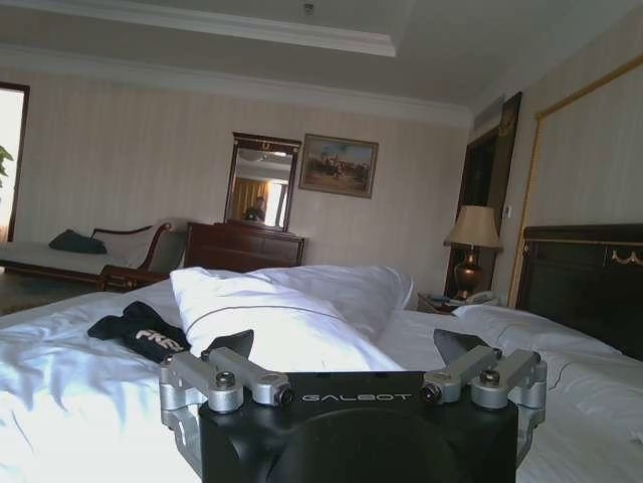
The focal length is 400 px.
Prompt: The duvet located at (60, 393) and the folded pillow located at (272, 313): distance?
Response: The real-world distance between the duvet located at (60, 393) and the folded pillow located at (272, 313) is approximately 42 centimeters.

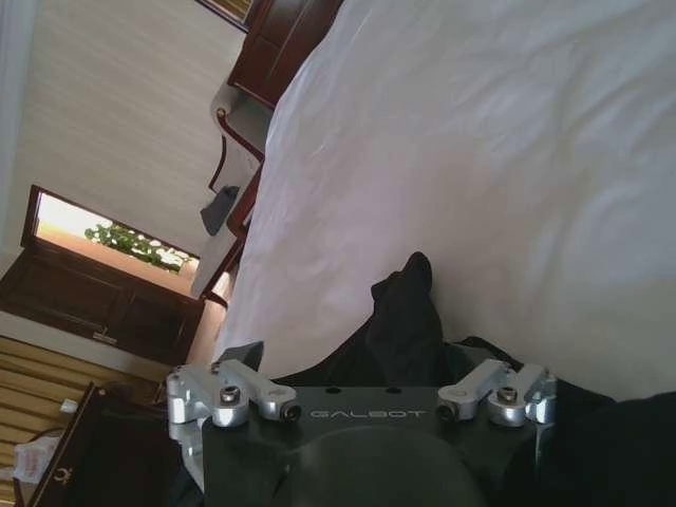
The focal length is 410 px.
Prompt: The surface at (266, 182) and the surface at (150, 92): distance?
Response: The real-world distance between the surface at (266, 182) and the surface at (150, 92) is approximately 279 centimeters.

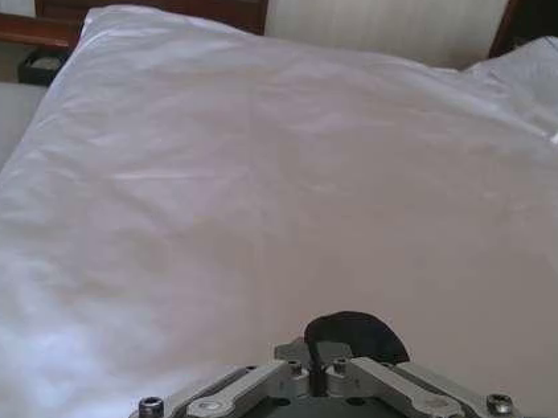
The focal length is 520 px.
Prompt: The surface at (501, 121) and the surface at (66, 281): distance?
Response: The real-world distance between the surface at (501, 121) and the surface at (66, 281) is approximately 91 centimeters.

